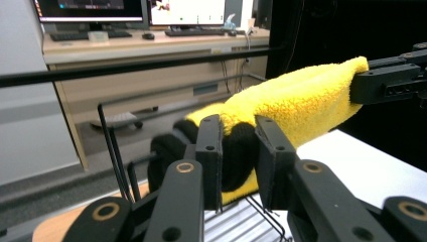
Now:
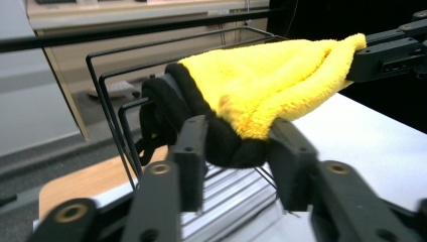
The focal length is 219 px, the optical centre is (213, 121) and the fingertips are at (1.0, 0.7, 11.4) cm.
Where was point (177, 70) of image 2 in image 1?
[184, 124]
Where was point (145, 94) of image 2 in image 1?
[155, 148]
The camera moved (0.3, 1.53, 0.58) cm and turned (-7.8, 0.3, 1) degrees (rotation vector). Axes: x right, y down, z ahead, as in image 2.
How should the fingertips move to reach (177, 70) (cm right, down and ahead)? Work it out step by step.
In image 1: (184, 124)
Lens distortion: small
Without the rotation = (184, 124) rotated by (7.8, -0.3, -1) degrees = (182, 95)
Shift in y = 95 - 70 = 25 px
Pixels from centre = 95 - 121 = -26 px
Depth = (focal length * move down - pixels from centre * move ahead) / shift = (219 * 1.53 - (-26) * 0.58) / 25 = (335.07 - (-15.08)) / 25 = 350.15 / 25 = 14.0 cm
Right of the camera = (x - centre x) * depth / focal length = (177 - 213) * 14.0 / 219 = -2.3 cm
Down from the camera = (y - centre y) * depth / focal length = (70 - 121) * 14.0 / 219 = -3.3 cm
Offset = (right, down, depth) - fingertips = (-2.3, -3.3, 14.0) - (1.0, 0.7, 11.4) = (-3.3, -4.0, 2.6) cm
Between the fingers? no
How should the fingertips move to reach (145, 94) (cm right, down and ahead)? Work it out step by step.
In image 1: (155, 148)
Lens distortion: small
Without the rotation = (155, 148) rotated by (7.8, -0.3, -1) degrees = (154, 119)
Shift in y = 119 - 94 = 25 px
Pixels from centre = 119 - 121 = -2 px
Depth = (focal length * move down - pixels from centre * move ahead) / shift = (219 * 1.53 - (-2) * 0.58) / 25 = (335.07 - (-1.16)) / 25 = 336.23 / 25 = 13.4 cm
Right of the camera = (x - centre x) * depth / focal length = (145 - 213) * 13.4 / 219 = -4.2 cm
Down from the camera = (y - centre y) * depth / focal length = (94 - 121) * 13.4 / 219 = -1.7 cm
Offset = (right, down, depth) - fingertips = (-4.2, -1.7, 13.4) - (1.0, 0.7, 11.4) = (-5.2, -2.4, 2.0) cm
Between the fingers? no
